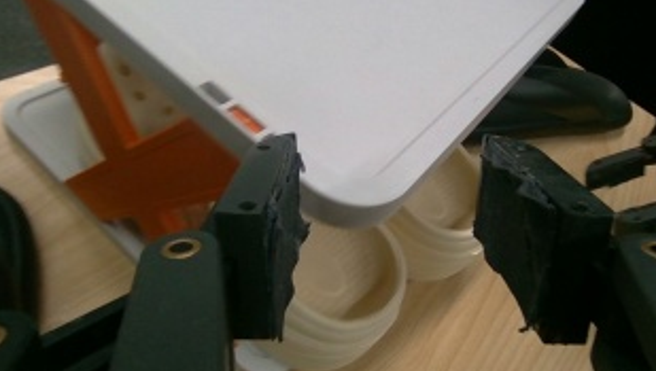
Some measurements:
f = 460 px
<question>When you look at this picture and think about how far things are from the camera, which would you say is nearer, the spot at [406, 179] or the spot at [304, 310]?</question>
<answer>the spot at [406, 179]</answer>
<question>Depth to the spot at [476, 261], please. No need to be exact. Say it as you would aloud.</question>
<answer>three hundred forty-one millimetres</answer>
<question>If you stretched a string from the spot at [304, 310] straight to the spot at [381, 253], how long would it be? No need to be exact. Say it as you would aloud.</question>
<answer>fifty-nine millimetres</answer>
